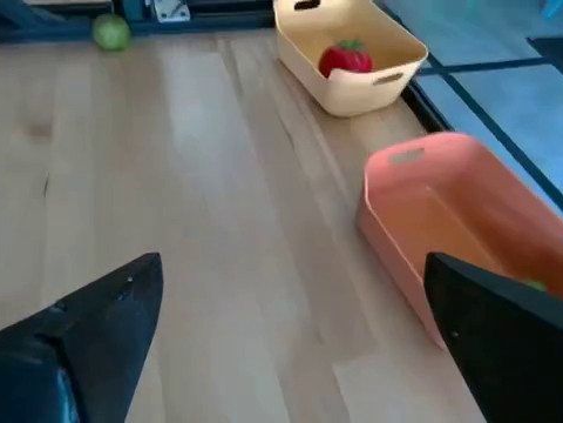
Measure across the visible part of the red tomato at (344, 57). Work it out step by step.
Physical size ≈ 6.2 cm
Endpoints: (320, 60), (367, 55)
Apparent size = √((367 - 320)² + (60 - 55)²) = 47 px
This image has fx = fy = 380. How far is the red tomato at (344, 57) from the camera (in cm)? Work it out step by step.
Distance from the camera = focal length × physical size / apparent size = 380 × 6.2 / 47 = 50.1 cm
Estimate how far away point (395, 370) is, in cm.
32.2
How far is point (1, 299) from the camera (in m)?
0.332
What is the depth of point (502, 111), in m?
2.098
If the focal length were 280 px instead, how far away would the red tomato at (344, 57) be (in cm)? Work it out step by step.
Distance from the camera = focal length × physical size / apparent size = 280 × 6.2 / 47 = 36.9 cm
